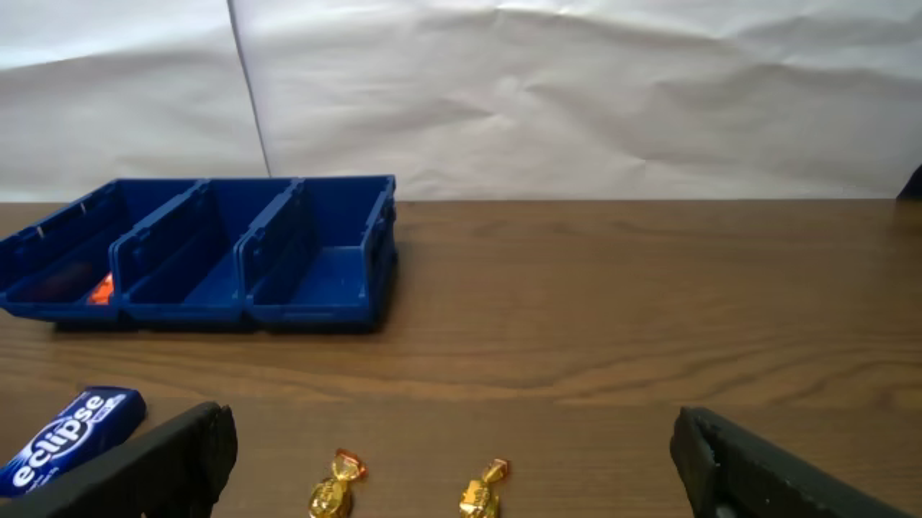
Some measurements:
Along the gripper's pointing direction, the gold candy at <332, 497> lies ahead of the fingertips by 8.8 cm.
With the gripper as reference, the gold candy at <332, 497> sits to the left.
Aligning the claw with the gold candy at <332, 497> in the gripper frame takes 7.0 cm left and 15.6 cm down.
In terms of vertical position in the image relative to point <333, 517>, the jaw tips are further up.
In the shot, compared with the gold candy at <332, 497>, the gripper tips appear higher.
